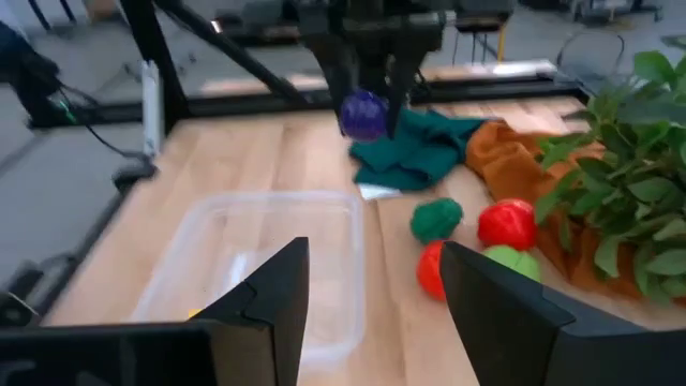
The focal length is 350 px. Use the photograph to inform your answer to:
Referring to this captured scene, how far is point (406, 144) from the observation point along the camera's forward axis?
1.632 feet

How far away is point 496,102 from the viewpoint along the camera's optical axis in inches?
24.25

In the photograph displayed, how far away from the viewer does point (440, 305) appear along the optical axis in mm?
319

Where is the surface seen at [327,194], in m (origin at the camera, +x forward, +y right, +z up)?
(0.451, -0.016, 0.000)

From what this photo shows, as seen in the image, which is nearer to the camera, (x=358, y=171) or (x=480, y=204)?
(x=480, y=204)

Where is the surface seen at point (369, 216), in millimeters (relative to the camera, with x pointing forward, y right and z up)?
(418, 36, -26)

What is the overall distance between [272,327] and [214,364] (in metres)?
0.025

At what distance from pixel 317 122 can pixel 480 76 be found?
1.113 ft

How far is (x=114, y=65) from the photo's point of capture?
289.8 centimetres

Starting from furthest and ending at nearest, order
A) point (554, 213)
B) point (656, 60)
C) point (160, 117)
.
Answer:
point (160, 117)
point (554, 213)
point (656, 60)

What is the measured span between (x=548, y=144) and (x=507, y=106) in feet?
1.064

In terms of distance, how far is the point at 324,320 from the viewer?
31.4 centimetres

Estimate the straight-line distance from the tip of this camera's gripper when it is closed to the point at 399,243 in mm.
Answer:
279

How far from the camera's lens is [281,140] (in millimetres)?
563

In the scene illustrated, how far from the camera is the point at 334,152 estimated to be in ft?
1.725

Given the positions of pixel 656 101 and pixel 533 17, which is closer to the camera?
pixel 656 101

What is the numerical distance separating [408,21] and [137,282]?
352 millimetres

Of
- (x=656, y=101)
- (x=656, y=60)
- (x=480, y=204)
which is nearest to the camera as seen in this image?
(x=656, y=101)

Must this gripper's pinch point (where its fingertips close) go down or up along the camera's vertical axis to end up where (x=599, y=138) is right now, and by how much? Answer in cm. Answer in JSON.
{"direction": "up", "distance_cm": 6.1}

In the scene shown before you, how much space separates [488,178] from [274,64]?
24.02 inches

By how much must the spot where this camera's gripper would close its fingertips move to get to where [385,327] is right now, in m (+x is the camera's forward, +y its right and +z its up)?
(0.197, 0.030, -0.098)

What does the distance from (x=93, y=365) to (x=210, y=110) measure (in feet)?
2.148

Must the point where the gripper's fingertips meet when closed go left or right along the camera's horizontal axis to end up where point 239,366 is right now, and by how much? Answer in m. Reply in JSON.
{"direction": "left", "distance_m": 0.024}

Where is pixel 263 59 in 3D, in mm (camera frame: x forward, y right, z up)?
(887, -195, 345)

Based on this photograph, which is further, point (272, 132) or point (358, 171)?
point (272, 132)

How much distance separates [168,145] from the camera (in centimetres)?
57.2

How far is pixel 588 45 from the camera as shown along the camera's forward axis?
9.380 feet
